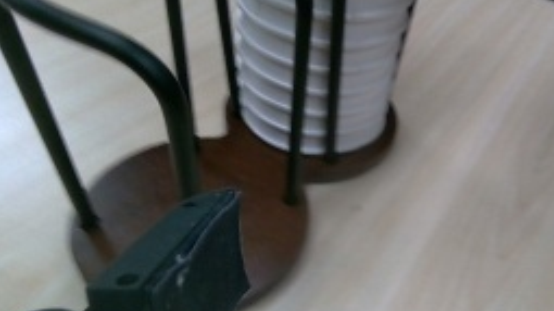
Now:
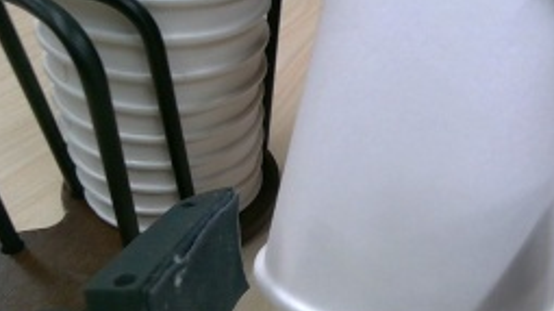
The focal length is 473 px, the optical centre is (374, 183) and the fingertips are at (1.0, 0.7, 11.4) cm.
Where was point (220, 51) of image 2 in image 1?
out of view
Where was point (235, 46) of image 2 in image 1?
out of view
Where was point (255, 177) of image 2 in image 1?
[383, 115]
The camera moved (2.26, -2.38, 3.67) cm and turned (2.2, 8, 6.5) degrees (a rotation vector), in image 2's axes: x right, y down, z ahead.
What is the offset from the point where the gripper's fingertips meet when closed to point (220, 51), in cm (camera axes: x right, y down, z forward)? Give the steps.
Same point in image 1: out of view, so can't triangulate
Depth ≈ 17.5 cm
Right of the camera = (x - centre x) × depth / focal length = (220 - 374) × 17.5 / 473 = -5.7 cm
Down from the camera = (y - centre y) × depth / focal length = (51 - 183) × 17.5 / 473 = -4.9 cm
From the fingertips = (right, down, depth) - fingertips = (-5.7, -4.9, 17.5) - (1.0, 0.7, 11.4) = (-6.7, -5.6, 6.1) cm
Would the fingertips close on that exact spot? no
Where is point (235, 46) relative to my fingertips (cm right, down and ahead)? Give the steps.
Same point in image 1: out of view, so can't triangulate
Depth ≈ 18.1 cm
Right of the camera = (x - centre x) × depth / focal length = (235 - 374) × 18.1 / 473 = -5.3 cm
Down from the camera = (y - centre y) × depth / focal length = (46 - 183) × 18.1 / 473 = -5.2 cm
From the fingertips = (right, down, depth) - fingertips = (-5.3, -5.2, 18.1) - (1.0, 0.7, 11.4) = (-6.3, -5.9, 6.7) cm
Would the fingertips close on that exact spot? no
